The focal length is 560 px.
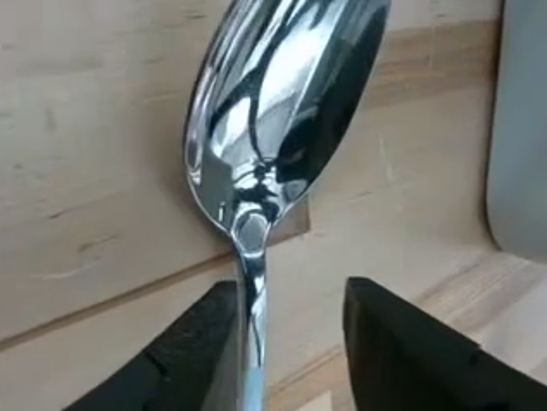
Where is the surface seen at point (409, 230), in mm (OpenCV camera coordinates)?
(39, 7, 162)

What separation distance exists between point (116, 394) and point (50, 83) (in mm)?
55

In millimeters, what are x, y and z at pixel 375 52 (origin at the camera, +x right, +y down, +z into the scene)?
(21, -32, 117)

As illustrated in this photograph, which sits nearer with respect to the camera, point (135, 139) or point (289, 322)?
point (135, 139)

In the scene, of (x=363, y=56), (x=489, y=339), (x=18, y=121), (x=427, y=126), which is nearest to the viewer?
(x=18, y=121)

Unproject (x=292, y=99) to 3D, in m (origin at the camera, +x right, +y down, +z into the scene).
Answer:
(0.003, -0.020, 0.108)

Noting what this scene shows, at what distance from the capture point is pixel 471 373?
0.070 m

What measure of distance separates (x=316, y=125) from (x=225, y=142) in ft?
0.066

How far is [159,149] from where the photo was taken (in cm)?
10.8

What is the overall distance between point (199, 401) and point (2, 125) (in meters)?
0.056

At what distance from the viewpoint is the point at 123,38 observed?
10.0 cm

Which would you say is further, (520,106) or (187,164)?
(520,106)

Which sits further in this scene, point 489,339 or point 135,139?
point 489,339

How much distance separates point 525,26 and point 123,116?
0.128 m

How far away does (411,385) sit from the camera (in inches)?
2.94

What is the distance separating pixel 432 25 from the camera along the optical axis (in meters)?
0.157

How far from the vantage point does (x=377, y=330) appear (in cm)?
8.7

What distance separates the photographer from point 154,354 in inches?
2.88

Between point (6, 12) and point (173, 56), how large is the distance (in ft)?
0.102

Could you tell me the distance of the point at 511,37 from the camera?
0.174 m

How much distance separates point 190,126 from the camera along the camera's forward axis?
0.101 m

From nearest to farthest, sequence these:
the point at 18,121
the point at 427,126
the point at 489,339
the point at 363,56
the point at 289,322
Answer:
the point at 18,121 → the point at 363,56 → the point at 289,322 → the point at 427,126 → the point at 489,339

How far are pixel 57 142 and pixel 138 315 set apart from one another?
0.037m
